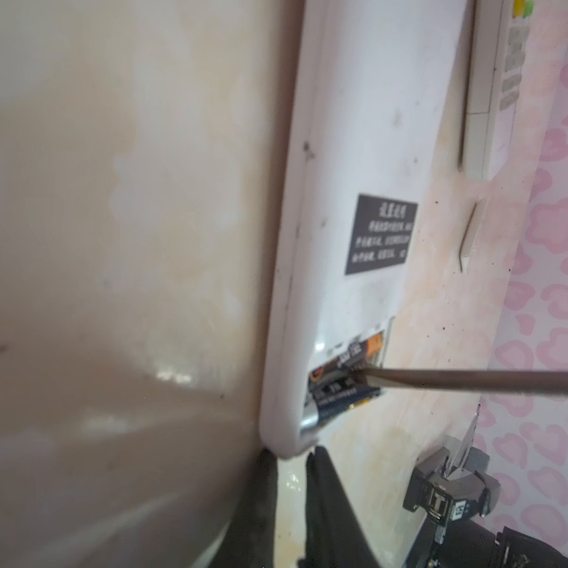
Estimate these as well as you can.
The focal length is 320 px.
Horizontally, the batteries @ (344, 374) is offset from the gripper to the right.
